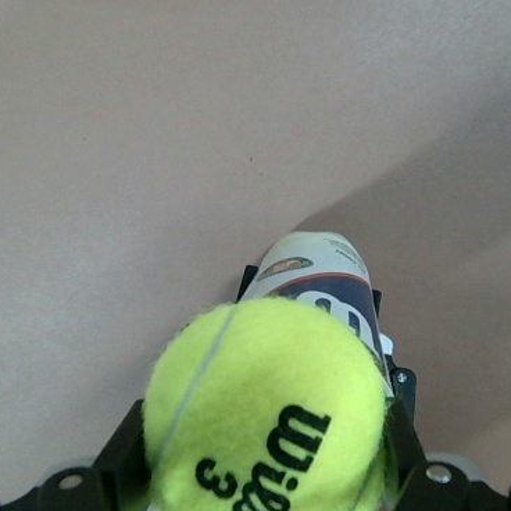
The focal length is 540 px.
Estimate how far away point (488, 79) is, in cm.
35.7
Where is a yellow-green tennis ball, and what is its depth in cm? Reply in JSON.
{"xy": [265, 399], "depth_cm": 12.0}
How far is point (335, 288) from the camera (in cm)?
23.2
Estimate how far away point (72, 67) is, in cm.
37.0
